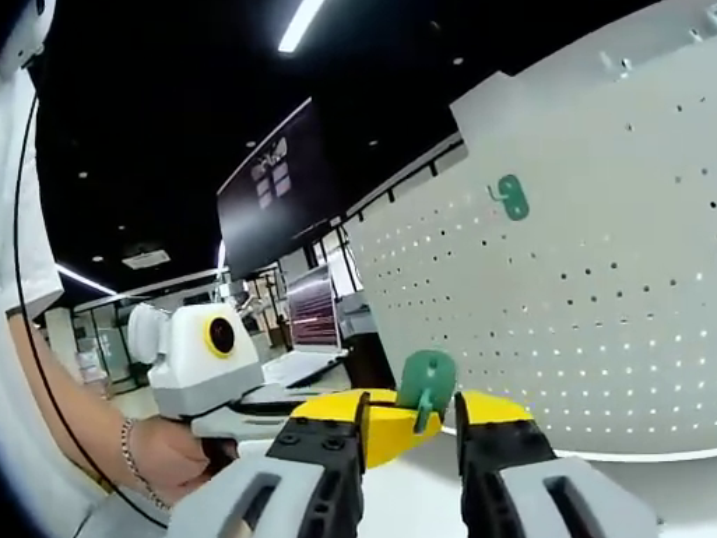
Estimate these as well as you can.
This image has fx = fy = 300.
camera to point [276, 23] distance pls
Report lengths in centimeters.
About 147.8cm
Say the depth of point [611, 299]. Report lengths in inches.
About 7.2in
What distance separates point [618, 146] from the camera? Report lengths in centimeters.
About 14.8cm
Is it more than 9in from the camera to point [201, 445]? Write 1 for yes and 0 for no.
0
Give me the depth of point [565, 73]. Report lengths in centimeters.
About 170.5cm
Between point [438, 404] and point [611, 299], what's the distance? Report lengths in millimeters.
About 191mm
